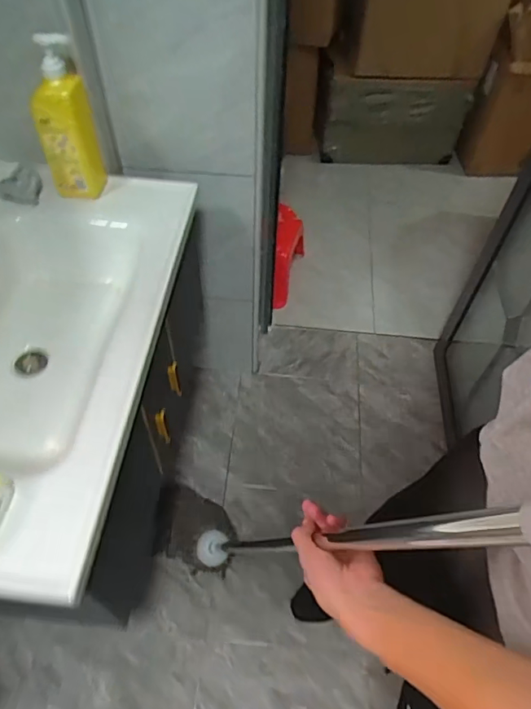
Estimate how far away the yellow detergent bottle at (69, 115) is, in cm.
90.3
